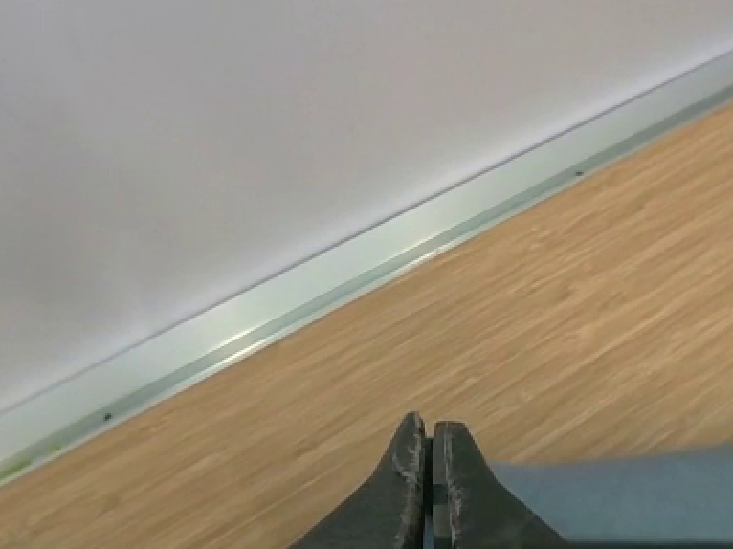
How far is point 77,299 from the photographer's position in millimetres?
320

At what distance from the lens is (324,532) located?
88mm

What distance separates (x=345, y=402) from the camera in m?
0.346

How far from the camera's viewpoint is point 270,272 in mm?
378

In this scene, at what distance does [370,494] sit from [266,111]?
0.215 metres

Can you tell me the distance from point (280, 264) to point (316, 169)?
0.062 metres

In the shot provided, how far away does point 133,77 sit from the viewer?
9.78 inches

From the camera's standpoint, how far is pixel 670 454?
0.334 meters

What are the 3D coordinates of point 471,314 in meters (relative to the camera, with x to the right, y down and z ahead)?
(0.052, 0.020, 0.369)

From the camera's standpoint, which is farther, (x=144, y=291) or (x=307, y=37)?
(x=144, y=291)

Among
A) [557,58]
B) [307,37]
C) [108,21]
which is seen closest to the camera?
[108,21]

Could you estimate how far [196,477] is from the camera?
1.079 ft

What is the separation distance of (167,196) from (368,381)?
0.399 feet

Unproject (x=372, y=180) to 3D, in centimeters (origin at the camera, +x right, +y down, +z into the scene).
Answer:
(0.4, -4.5, 36.9)

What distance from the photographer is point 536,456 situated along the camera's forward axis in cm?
33.4

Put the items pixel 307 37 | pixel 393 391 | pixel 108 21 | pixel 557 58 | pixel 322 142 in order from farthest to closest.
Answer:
pixel 557 58 → pixel 393 391 → pixel 322 142 → pixel 307 37 → pixel 108 21

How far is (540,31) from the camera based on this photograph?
1.141 ft

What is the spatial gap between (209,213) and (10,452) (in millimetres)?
137

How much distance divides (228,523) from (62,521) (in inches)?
2.68

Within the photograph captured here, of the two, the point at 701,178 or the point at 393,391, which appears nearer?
the point at 393,391

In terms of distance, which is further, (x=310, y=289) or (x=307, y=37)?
(x=310, y=289)

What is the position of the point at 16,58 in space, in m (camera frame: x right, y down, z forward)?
(-0.095, -0.059, 0.223)

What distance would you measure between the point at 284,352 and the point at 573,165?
0.634ft
